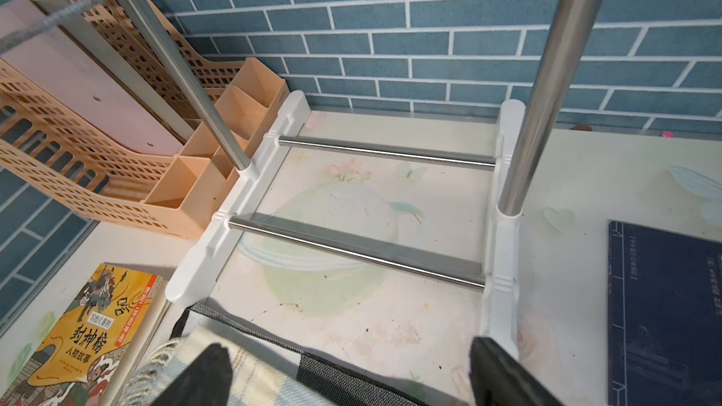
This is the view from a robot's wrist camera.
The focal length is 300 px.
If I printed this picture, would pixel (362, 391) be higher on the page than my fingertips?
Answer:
No.
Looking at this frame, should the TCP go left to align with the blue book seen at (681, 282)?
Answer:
No.
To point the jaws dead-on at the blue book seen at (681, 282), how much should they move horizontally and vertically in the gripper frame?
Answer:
34.3 cm right; 12.8 cm down.
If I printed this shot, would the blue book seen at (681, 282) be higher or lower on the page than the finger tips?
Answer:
Higher.
